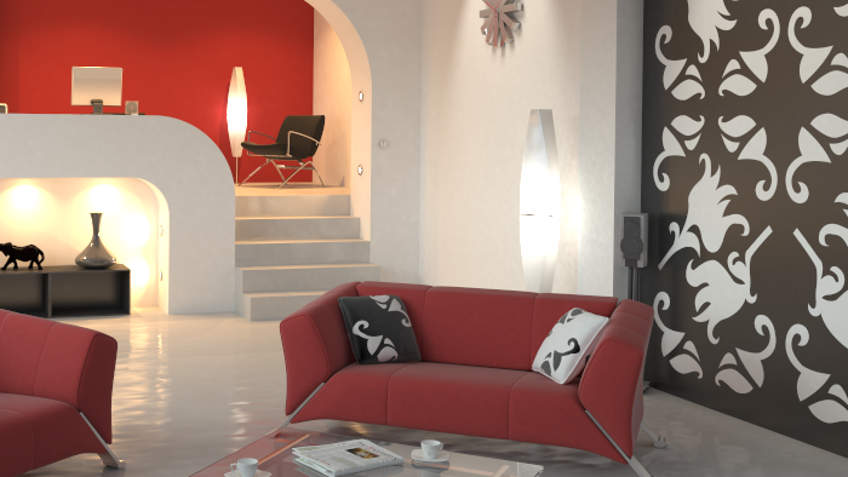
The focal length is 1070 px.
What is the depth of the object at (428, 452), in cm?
432.3
